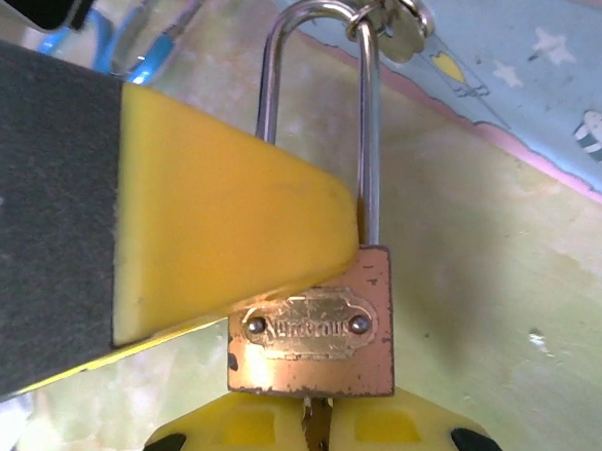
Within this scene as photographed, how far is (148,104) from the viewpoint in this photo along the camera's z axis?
0.055m

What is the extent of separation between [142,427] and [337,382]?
109mm

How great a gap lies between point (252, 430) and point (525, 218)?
0.259ft

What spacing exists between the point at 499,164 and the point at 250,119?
99mm

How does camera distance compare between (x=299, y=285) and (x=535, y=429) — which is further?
(x=535, y=429)

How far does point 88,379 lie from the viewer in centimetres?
16.6

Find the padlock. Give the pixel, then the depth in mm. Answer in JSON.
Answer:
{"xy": [309, 332], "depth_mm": 67}

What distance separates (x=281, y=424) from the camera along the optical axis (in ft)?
0.220

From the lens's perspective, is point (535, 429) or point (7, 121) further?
point (535, 429)

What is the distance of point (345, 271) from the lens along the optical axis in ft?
0.222

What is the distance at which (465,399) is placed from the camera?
9.1 centimetres

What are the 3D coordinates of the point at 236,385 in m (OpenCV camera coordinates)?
(-0.011, 0.028, 0.069)

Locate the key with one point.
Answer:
(311, 437)

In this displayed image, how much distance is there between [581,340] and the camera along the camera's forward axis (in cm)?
8.3

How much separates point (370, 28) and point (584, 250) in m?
0.068

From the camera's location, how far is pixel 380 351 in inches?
2.57

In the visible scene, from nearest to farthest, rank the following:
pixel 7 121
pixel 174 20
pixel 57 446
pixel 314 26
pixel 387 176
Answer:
1. pixel 7 121
2. pixel 387 176
3. pixel 314 26
4. pixel 57 446
5. pixel 174 20

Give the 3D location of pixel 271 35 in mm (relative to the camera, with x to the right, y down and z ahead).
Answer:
(-6, -41, 86)

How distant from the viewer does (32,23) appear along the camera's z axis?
10.1 centimetres
